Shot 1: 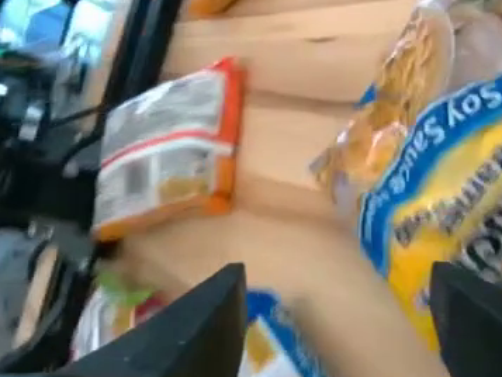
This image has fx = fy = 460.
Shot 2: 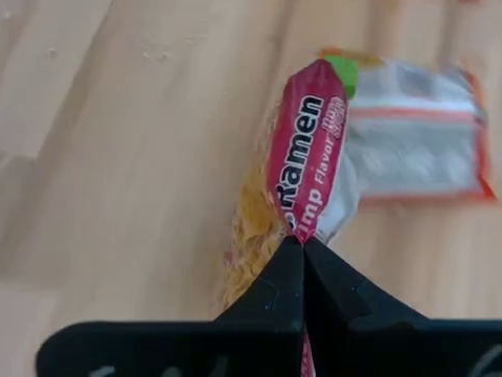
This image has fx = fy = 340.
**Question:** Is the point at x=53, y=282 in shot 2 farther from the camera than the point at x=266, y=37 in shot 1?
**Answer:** No.

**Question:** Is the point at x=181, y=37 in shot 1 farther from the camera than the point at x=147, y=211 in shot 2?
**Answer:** Yes.

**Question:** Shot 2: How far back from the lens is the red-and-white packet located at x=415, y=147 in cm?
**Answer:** ~23.7cm.

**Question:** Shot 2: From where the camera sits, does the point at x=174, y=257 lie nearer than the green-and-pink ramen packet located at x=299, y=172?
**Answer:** No.

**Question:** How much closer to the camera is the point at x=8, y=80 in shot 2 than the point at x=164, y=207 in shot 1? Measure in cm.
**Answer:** 7.4cm.

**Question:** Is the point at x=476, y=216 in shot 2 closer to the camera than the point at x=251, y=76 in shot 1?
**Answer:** Yes.

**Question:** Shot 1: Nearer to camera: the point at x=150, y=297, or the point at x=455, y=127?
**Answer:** The point at x=455, y=127.

